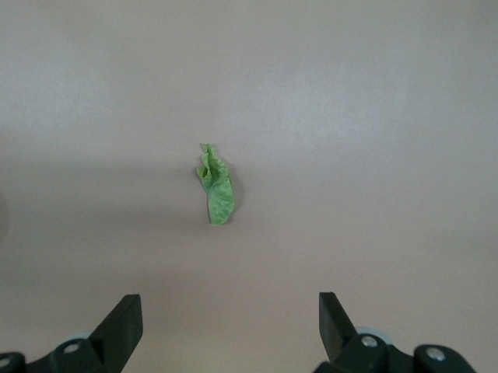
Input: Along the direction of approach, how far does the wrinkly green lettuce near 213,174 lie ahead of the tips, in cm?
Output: Moving straight along its axis, the tool tip reaches the level of the wrinkly green lettuce near 213,174 after 39.3 cm.
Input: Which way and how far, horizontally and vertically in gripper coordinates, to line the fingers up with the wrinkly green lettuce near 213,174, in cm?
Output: To line the gripper up with the wrinkly green lettuce near 213,174 in its own frame, it should move 5.4 cm left and 3.9 cm up.
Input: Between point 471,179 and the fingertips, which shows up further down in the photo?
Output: The fingertips are further down in the photo.
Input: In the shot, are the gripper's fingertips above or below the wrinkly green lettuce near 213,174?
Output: The gripper's fingertips appear below the wrinkly green lettuce near 213,174 in the shot.
